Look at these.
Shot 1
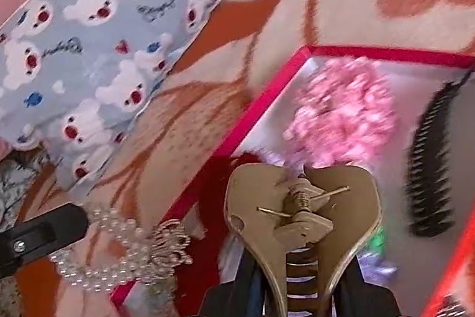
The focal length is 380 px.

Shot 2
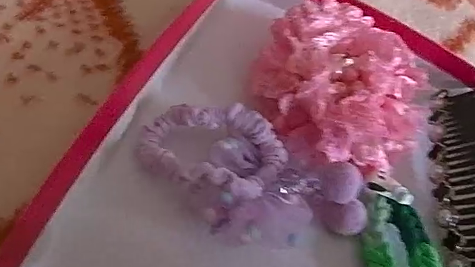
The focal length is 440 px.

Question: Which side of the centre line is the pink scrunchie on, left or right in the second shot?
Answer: right

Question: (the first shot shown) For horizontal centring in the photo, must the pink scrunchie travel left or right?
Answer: left

